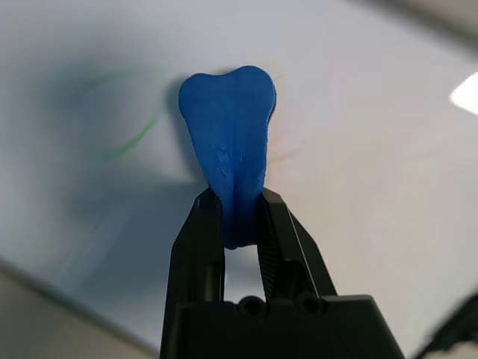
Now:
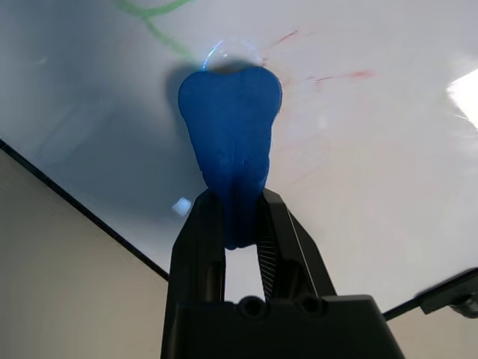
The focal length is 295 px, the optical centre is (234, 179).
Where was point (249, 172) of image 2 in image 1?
moved
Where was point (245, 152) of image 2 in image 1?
moved
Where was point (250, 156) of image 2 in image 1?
moved
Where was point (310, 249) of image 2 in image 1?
on the gripper
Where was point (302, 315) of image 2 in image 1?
on the gripper
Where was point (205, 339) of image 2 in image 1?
on the gripper
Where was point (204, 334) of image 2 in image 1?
on the gripper
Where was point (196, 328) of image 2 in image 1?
on the gripper
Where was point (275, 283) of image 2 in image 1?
on the gripper
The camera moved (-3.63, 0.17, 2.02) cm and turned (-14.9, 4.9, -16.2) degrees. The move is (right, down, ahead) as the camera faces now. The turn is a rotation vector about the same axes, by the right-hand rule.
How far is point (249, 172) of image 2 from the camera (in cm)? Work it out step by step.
In image 1: it moved, so can't triangulate
Depth by eye ≈ 11.8 cm
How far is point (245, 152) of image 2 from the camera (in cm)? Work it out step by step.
In image 1: it moved, so can't triangulate
Depth by eye ≈ 11.6 cm
